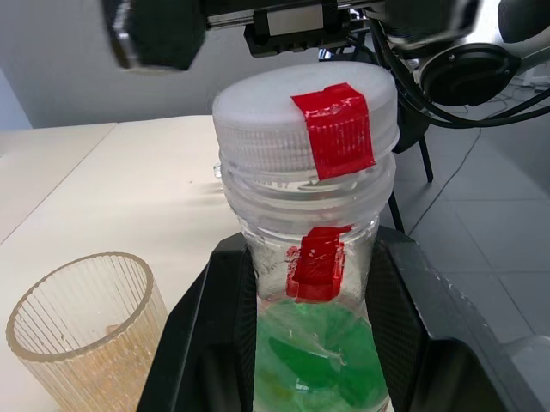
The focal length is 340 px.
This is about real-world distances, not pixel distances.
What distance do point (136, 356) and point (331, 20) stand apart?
6.66 inches

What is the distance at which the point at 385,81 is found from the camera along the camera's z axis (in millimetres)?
65

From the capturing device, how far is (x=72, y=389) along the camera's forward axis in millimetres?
158

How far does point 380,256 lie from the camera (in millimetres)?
76

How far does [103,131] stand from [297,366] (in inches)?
24.73

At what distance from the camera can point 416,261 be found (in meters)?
0.069

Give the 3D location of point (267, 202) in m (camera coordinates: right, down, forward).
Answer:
(-0.002, 0.000, 0.066)

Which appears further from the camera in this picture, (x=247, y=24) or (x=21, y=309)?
(x=21, y=309)

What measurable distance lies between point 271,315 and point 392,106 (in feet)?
0.189

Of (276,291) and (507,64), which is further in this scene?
(507,64)

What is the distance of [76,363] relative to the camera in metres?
0.148

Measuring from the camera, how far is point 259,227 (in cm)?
7.1

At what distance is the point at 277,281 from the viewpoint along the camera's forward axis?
0.259 feet

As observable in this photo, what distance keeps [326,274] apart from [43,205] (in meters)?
0.467

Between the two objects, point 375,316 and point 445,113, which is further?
point 445,113

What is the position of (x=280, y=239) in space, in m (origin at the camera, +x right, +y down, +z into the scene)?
(0.001, 0.007, 0.071)

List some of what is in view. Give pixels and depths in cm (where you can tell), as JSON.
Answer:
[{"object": "cap", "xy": [304, 106], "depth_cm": 5.9}, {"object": "ribbed glass", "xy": [85, 335]}]

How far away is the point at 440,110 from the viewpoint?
0.908 feet
